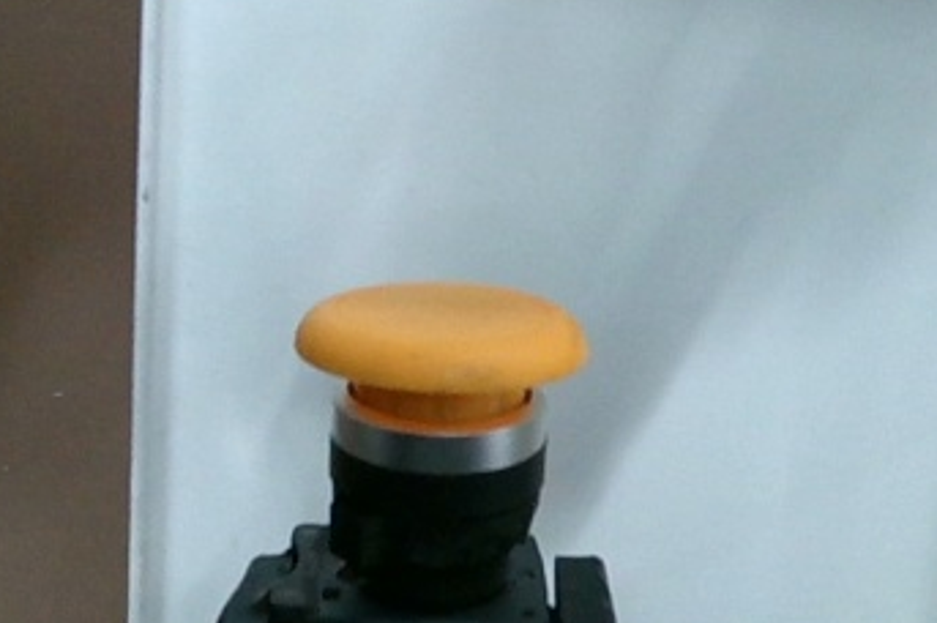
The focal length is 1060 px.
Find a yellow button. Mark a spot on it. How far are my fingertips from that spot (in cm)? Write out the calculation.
Where the fingertips would meet: pixel (425, 610), depth ≈ 16.4 cm
Yellow button: pixel (430, 351), depth ≈ 14.6 cm
Ahead = object depth - fingertip depth = 14.6 - 16.4 = -1.8 cm
Right of the fingertips ≈ 0.2 cm
Down from the fingertips ≈ -4.2 cm
Total distance = √(ahead² + right² + down²) = √((-1.8)² + 0.2² + (-4.2)²) = 4.6 cm
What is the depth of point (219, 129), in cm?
17.7
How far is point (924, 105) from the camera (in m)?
0.20
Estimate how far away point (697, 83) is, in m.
0.20
